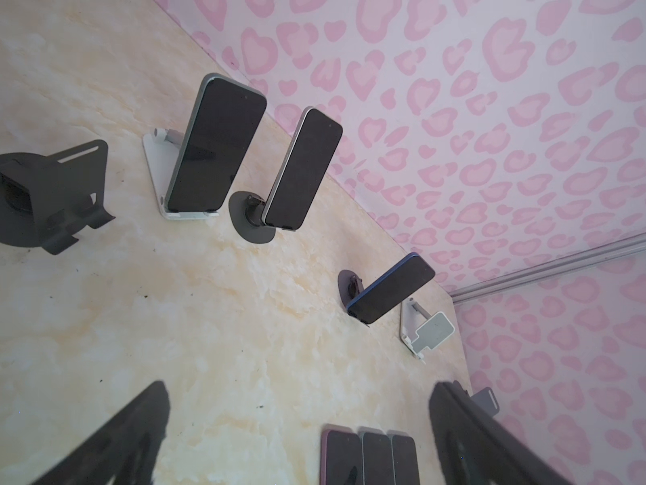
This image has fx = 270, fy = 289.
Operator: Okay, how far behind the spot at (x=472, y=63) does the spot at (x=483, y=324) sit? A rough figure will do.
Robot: The spot at (x=483, y=324) sits 40 centimetres further back.
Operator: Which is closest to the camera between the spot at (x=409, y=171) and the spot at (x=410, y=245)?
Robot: The spot at (x=409, y=171) is the nearer one.
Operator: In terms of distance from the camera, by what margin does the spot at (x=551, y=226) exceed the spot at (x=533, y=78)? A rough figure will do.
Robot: Roughly 23 centimetres farther from the camera.
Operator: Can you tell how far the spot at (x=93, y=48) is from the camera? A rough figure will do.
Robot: I'd say 31 centimetres.
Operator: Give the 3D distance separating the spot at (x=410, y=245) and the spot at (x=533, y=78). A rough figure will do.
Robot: Close to 44 centimetres.
